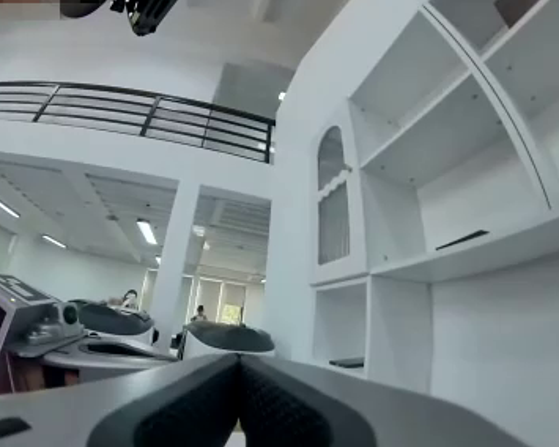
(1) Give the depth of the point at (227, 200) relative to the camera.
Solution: It's about 254.9 cm away.
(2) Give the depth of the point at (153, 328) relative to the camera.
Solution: It's about 108.7 cm away.
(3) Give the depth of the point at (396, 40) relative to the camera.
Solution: It's about 59.3 cm away.
